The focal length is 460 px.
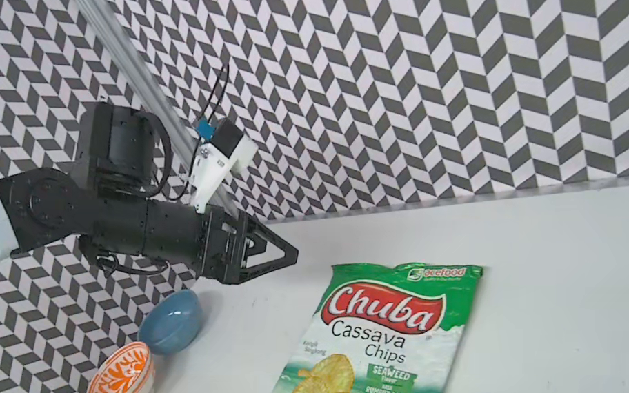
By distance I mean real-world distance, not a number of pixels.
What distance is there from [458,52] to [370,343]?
0.30 m

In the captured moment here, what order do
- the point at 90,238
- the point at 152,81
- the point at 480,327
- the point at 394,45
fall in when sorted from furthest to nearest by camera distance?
the point at 152,81 > the point at 394,45 > the point at 480,327 > the point at 90,238

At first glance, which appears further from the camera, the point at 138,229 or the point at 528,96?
the point at 528,96

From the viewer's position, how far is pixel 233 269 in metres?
0.46

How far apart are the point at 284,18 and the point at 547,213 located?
1.196 ft

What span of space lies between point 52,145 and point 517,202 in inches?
25.38

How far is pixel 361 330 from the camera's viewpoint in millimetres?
510

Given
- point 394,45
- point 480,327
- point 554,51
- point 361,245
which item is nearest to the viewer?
point 480,327

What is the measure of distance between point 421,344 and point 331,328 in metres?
0.10

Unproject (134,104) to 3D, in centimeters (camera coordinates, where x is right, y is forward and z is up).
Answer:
(-31.7, 81.8, 15.0)

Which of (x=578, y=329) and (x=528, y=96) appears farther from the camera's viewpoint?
(x=528, y=96)

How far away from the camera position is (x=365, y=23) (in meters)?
0.59

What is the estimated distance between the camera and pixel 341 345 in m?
0.51

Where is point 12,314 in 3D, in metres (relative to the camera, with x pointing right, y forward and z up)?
(-0.451, 0.606, -0.161)

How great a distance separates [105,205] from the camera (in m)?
0.40

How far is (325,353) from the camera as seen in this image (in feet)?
1.66

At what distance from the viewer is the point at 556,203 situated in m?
0.55

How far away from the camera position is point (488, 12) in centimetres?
52.6

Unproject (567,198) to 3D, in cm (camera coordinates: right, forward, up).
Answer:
(25.5, 55.6, -1.1)

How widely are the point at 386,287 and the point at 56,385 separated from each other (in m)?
0.53

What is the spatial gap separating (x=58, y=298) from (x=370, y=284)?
19.03 inches

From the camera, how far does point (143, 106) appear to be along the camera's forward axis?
2.701 ft
